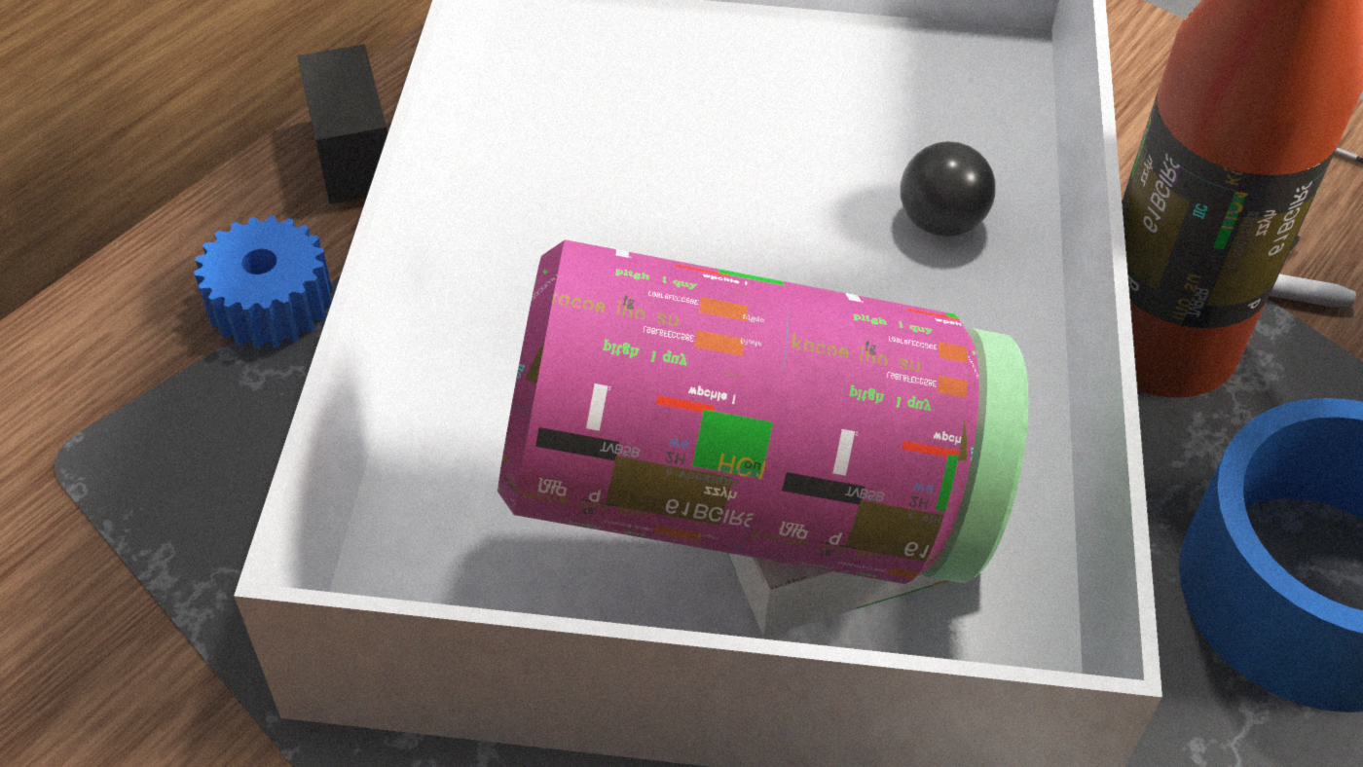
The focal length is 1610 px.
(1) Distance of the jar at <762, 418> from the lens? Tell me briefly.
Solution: Somewhere near 17.6 in.
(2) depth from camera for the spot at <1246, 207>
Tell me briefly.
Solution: 20.6 in or so.
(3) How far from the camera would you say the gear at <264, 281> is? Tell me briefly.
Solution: The gear at <264, 281> sits about 23.6 in away.
